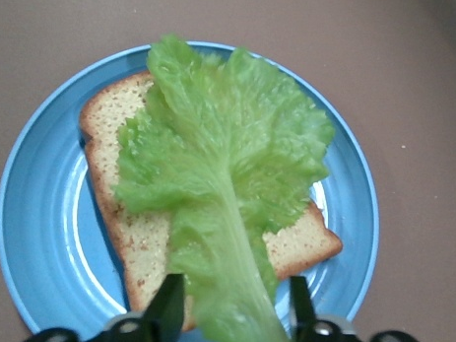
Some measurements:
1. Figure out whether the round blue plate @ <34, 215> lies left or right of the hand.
left
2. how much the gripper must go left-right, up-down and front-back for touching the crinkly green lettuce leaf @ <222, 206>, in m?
left by 0.008; up by 0.036; forward by 0.016
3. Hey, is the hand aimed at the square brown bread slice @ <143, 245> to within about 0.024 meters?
No.
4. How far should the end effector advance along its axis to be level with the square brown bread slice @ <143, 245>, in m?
0.023
